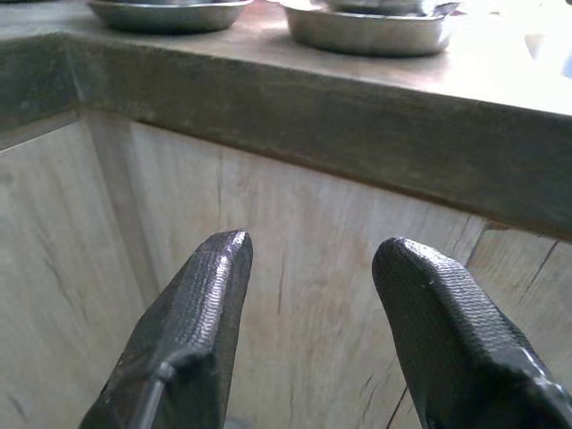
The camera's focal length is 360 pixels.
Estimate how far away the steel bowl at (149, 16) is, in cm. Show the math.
Real size ≈ 14.0 cm
Endpoints: (98, 16), (238, 16)
Size in the image = 238 − 98 = 140 px
Distance = focal length × real size ÷ size in the image = 360 × 14.0 ÷ 140 = 36.0 cm
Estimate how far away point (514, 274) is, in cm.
31.0
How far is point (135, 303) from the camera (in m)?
0.59
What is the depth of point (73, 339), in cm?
49.6
